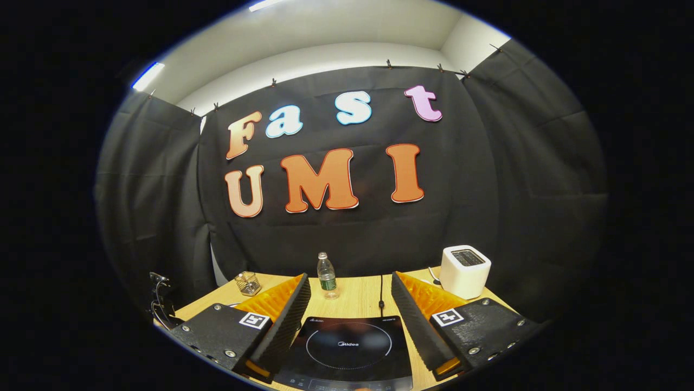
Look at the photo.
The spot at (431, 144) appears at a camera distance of 705 millimeters.
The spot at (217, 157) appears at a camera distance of 845 millimeters.
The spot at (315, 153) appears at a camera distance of 770 millimeters.
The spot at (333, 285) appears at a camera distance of 534 millimeters.
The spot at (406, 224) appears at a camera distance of 723 millimeters.
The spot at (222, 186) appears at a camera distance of 841 millimeters.
